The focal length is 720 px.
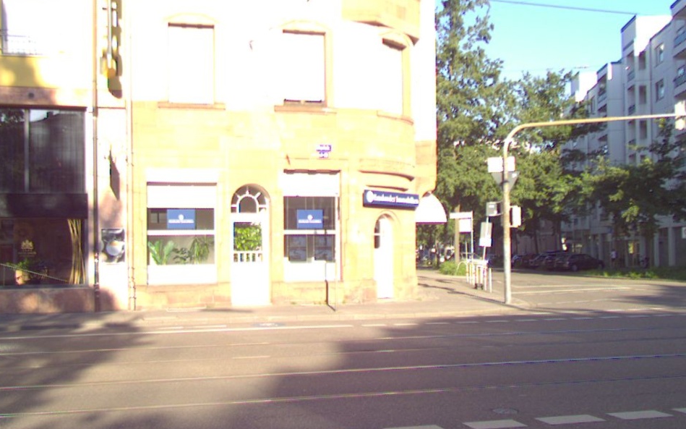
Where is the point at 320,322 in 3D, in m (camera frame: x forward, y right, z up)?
(16.11, -0.52, -2.34)

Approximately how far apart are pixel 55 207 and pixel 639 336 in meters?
12.8

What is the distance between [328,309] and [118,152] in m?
6.41

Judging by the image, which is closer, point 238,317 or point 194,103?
point 238,317

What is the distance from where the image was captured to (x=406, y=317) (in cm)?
1707

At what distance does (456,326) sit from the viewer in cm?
1479

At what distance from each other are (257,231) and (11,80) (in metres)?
7.19

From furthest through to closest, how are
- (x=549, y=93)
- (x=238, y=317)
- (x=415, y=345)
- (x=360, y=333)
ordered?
(x=549, y=93)
(x=238, y=317)
(x=360, y=333)
(x=415, y=345)

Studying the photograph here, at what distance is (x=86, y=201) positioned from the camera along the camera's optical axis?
17.0 metres

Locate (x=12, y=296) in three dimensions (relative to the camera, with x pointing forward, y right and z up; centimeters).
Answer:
(1638, -784, -190)

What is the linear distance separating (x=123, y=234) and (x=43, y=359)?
7550mm

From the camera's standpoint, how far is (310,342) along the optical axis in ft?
38.9

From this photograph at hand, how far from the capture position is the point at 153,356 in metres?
10.2

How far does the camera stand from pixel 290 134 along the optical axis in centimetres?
1887

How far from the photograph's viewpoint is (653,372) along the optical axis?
8930 millimetres

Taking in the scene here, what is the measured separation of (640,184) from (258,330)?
36.3m

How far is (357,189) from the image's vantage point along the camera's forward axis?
19415mm

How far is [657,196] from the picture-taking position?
43.6m

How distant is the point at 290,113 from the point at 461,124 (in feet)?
109

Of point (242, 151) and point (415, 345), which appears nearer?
point (415, 345)

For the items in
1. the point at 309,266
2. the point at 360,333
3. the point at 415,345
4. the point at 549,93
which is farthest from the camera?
the point at 549,93

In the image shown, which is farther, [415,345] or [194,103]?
[194,103]

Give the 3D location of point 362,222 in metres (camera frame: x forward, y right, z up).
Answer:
(19.55, 0.48, -0.21)
